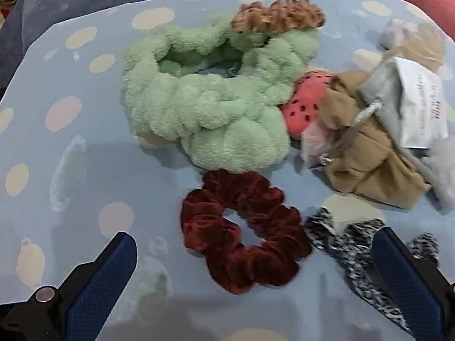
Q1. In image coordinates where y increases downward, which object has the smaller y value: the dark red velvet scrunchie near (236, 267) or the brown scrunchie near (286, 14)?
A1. The brown scrunchie.

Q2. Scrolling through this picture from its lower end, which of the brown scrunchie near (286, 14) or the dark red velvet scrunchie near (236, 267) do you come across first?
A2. The dark red velvet scrunchie.

